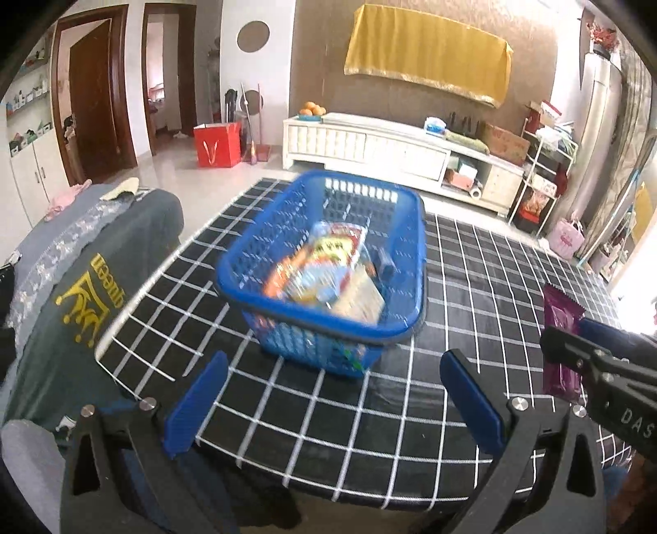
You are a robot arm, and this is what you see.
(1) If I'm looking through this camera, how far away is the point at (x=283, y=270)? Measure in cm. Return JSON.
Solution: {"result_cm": 29.8}
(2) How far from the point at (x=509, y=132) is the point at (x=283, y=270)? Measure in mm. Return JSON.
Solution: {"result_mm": 1836}
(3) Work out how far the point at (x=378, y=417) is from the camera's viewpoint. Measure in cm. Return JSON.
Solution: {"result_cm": 23.9}
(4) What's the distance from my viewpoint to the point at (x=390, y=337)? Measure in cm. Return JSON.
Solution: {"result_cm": 17.0}
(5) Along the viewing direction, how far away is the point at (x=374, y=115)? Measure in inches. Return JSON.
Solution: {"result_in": 64.7}
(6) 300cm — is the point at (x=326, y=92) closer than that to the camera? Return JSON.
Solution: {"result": true}
